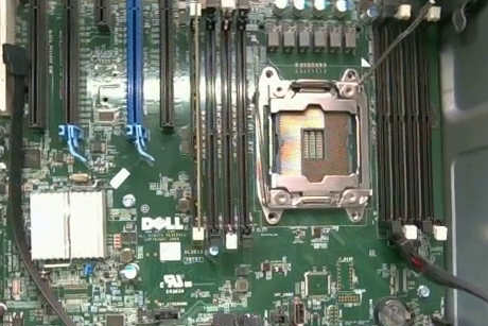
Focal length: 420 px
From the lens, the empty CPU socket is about 0.28 meters away.
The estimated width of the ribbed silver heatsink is 0.04 meters.
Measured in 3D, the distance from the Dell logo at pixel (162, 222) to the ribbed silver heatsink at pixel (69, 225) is 0.06 meters.
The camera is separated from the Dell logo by 0.27 meters.
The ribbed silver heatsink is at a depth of 0.26 meters.
